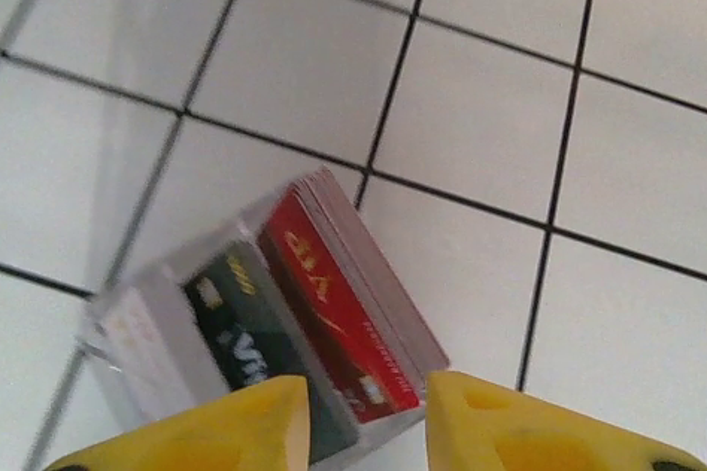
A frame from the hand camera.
The dark card near (x=242, y=339) would fall on which page of a book spread, left or right, if the image is printed as-is?
(A) right
(B) left
-> B
Poking the dark card near (x=242, y=339) so it moves toward the image's vertical centre line: left or right side?
(A) right
(B) left
-> B
